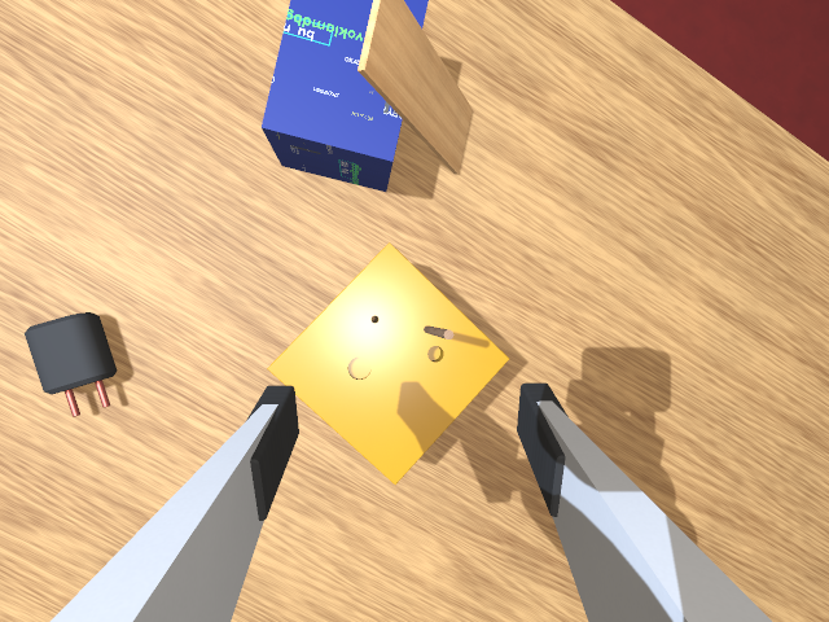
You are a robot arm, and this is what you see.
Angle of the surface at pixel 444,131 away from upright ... 34°
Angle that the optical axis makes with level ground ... 83°
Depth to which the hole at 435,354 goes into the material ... 0.4 inches
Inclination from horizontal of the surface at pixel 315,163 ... 90°
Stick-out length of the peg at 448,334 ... 2.5 inches
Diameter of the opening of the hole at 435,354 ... 0.4 inches
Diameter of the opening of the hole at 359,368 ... 0.5 inches
